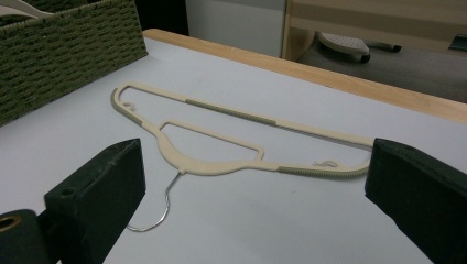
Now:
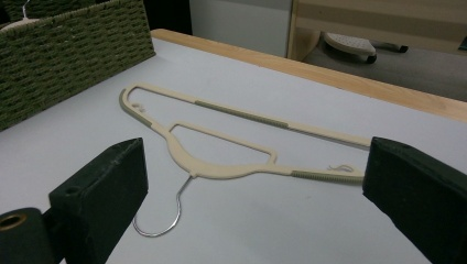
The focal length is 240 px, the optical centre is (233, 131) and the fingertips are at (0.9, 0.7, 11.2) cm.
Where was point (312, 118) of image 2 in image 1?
[300, 115]
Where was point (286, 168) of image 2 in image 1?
[273, 164]
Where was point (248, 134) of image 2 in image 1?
[237, 132]
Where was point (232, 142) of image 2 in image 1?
[222, 139]
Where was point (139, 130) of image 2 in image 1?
[130, 129]
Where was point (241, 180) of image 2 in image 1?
[229, 176]
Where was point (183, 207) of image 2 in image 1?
[171, 202]
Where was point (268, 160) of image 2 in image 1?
[255, 156]
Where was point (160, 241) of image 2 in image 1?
[148, 236]
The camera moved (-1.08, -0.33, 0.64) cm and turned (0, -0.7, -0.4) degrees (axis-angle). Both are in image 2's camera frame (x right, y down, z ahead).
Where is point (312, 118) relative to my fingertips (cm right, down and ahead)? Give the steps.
Match in image 1: (300, 115)
Lens distortion: small
Without the rotation = (300, 115) rotated by (0, 0.7, 0.4) degrees = (303, 115)
Parallax in x = 303 - 312 = -9 px, too small to triangulate
Depth ≈ 33.9 cm
Right of the camera = (x - centre x) * depth / focal length = (312 - 233) * 33.9 / 240 = 11.2 cm
Down from the camera = (y - centre y) * depth / focal length = (118 - 131) * 33.9 / 240 = -1.8 cm
Offset = (right, down, depth) - fingertips = (11.2, -1.8, 33.9) - (0.9, 0.7, 11.2) = (10.3, -2.5, 22.7) cm
Is that point where the fingertips would close? no
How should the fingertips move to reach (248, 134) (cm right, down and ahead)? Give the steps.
Match in image 1: (237, 132)
Lens distortion: small
Without the rotation = (237, 132) rotated by (0, 0.7, 0.4) degrees = (240, 132)
Parallax in x = 240 - 248 = -8 px, too small to triangulate
Depth ≈ 32.0 cm
Right of the camera = (x - centre x) * depth / focal length = (248 - 233) * 32.0 / 240 = 2.0 cm
Down from the camera = (y - centre y) * depth / focal length = (134 - 131) * 32.0 / 240 = 0.4 cm
Offset = (right, down, depth) - fingertips = (2.0, 0.4, 32.0) - (0.9, 0.7, 11.2) = (1.1, -0.3, 20.8) cm
Is that point where the fingertips would close? no
